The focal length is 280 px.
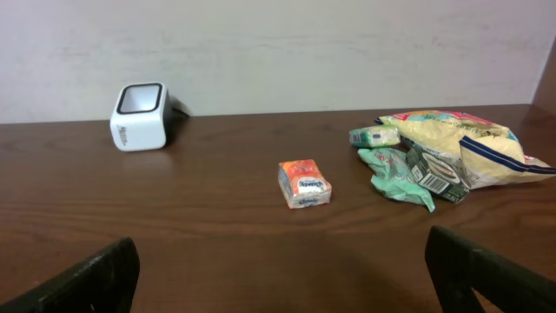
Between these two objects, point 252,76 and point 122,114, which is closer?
point 122,114

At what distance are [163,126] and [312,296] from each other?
14.04 inches

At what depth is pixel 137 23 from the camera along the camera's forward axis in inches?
20.21

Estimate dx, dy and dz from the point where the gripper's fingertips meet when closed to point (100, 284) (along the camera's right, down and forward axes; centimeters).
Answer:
(-4.6, -0.1, -2.1)

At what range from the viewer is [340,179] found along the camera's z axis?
0.407 meters

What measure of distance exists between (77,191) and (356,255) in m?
0.393

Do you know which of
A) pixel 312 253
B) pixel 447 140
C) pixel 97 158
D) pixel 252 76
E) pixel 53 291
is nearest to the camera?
pixel 53 291

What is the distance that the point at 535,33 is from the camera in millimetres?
557

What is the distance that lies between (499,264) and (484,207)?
34.7 centimetres

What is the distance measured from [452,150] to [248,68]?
387 mm

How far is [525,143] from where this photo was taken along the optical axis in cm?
47.8

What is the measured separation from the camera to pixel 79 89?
1.897 ft

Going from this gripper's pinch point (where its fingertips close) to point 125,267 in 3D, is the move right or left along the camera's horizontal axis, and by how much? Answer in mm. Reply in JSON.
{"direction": "left", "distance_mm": 46}

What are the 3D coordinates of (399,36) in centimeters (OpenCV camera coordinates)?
(24.3, -23.4, 55.0)

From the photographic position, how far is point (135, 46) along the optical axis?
0.535m

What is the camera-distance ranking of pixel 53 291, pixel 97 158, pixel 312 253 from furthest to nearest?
pixel 97 158 > pixel 312 253 > pixel 53 291

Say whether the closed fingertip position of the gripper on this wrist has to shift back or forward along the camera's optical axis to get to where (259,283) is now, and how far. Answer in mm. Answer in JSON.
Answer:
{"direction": "forward", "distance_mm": 175}

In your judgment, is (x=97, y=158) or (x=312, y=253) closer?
(x=312, y=253)

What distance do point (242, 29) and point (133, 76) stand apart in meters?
0.241

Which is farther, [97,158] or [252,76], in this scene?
[252,76]

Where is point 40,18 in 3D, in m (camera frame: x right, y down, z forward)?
(-0.427, -0.248, 0.508)

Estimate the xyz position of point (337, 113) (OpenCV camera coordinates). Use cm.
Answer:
(13.5, -9.1, 61.4)

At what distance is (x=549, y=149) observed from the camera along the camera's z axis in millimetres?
459

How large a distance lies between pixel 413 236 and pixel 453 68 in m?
0.448

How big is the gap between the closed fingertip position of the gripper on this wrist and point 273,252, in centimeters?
21.7

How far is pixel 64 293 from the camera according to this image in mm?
64

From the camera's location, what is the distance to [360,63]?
1.884 feet
